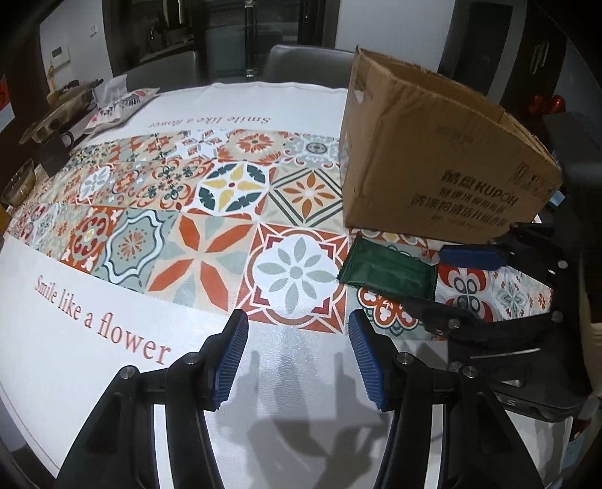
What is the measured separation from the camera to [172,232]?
216mm

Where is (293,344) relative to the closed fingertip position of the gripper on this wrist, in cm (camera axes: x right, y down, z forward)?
(-0.4, 3.3, 3.7)

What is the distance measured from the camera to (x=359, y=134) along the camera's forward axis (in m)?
0.171

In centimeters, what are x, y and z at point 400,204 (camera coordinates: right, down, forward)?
(9.0, -4.6, 18.8)

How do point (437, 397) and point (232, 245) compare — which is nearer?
point (437, 397)

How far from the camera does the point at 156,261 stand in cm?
19.7

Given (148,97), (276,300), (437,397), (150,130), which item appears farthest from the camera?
(148,97)

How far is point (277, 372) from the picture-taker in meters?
0.156

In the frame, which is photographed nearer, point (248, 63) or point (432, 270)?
point (432, 270)

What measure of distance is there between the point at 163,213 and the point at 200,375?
21.7 centimetres

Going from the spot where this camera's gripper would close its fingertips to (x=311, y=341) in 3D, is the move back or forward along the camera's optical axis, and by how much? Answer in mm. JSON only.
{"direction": "forward", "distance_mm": 39}

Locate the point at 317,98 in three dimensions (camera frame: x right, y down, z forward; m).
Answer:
(0.042, -0.349, 0.426)

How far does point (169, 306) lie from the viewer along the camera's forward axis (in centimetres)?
17.5

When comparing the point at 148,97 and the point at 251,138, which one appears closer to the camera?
the point at 251,138

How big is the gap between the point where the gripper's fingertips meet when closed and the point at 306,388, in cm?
6.6

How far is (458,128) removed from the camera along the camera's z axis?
0.113 meters

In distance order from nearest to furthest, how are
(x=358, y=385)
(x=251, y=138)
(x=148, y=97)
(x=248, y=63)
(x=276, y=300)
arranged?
1. (x=358, y=385)
2. (x=276, y=300)
3. (x=251, y=138)
4. (x=148, y=97)
5. (x=248, y=63)

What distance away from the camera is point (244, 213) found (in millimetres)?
233

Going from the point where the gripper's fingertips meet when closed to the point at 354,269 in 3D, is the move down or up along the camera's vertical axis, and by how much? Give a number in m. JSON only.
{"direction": "up", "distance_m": 0.023}

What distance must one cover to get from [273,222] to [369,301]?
0.119 metres

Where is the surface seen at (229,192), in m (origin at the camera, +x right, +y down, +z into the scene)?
(-0.078, -0.072, 0.248)

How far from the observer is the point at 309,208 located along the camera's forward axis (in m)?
0.240

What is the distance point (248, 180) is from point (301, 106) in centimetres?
25.6

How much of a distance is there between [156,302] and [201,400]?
14.7cm

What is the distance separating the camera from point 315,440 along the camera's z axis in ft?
0.422

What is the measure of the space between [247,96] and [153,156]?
26.9 centimetres

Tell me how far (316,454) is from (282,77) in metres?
0.738
